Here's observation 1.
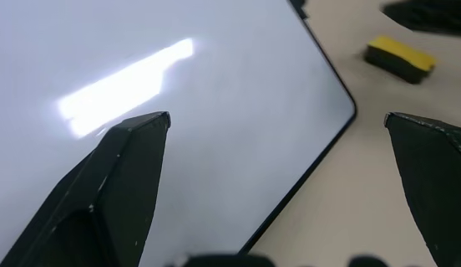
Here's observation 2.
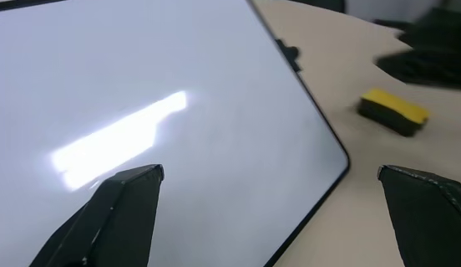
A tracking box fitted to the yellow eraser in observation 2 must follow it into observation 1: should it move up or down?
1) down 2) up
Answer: 2)
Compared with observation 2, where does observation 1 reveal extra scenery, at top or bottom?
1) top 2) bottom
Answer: 2)
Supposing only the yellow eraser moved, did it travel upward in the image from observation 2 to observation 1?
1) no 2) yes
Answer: 2)
